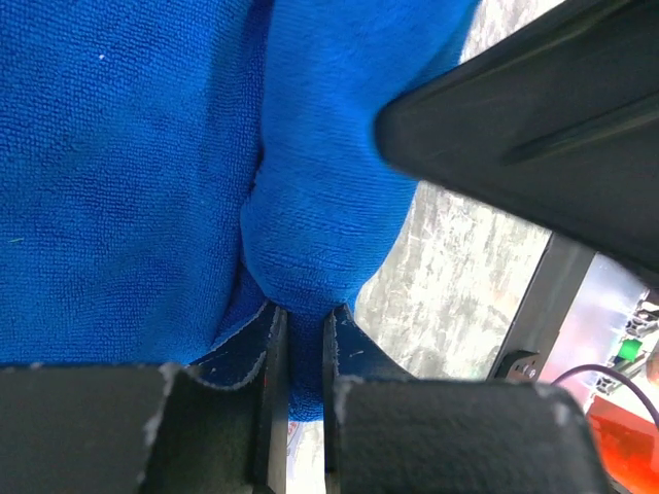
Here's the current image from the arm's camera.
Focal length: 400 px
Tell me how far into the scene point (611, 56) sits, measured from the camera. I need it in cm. 8.0 centimetres
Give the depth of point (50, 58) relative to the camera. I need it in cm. 9.1 centimetres
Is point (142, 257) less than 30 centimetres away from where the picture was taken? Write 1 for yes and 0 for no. 1
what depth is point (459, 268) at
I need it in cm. 25.9 centimetres
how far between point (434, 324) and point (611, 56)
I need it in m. 0.205 metres
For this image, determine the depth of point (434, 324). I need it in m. 0.265 metres
